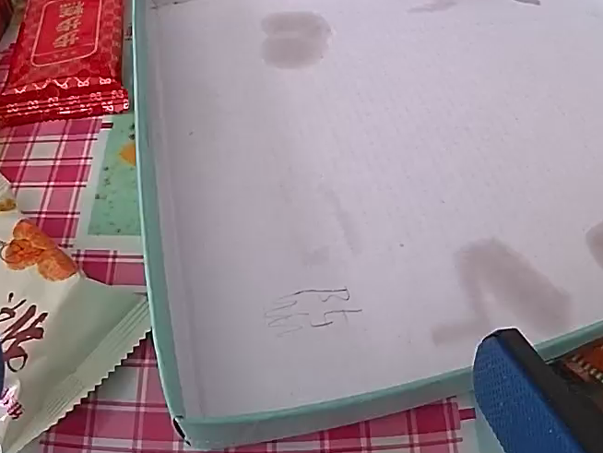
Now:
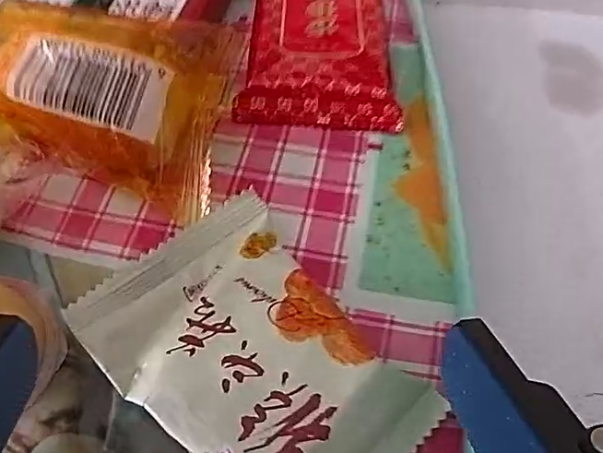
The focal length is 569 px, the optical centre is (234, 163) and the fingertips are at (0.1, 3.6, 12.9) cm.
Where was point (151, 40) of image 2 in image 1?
out of view
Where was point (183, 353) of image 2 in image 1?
out of view
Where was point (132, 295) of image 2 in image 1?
out of view
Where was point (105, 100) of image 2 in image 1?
out of view
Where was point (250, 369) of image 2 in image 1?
out of view
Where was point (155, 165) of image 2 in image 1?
out of view
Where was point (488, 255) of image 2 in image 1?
[195, 193]
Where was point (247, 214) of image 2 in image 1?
out of view
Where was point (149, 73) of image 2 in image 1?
out of view
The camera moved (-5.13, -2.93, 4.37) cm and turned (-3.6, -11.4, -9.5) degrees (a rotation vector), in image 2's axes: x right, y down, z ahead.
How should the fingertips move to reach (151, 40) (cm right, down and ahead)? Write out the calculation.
In image 1: out of view, so can't triangulate
Estimated depth ~ 17.2 cm
Right of the camera = (x - centre x) * depth / focal length = (151 - 234) * 17.2 / 569 = -2.5 cm
Down from the camera = (y - centre y) * depth / focal length = (40 - 163) * 17.2 / 569 = -3.7 cm
Offset = (right, down, depth) - fingertips = (-2.5, -3.7, 17.2) - (0.1, 3.6, 12.9) = (-2.6, -7.3, 4.3) cm
Between the fingers? no
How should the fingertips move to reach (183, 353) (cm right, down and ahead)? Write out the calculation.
In image 1: out of view, so can't triangulate
Estimated depth ~ 13.4 cm
Right of the camera ~ -1.2 cm
Down from the camera ~ 4.7 cm
Offset = (right, down, depth) - fingertips = (-1.2, 4.7, 13.4) - (0.1, 3.6, 12.9) = (-1.3, 1.1, 0.5) cm
Between the fingers? maybe
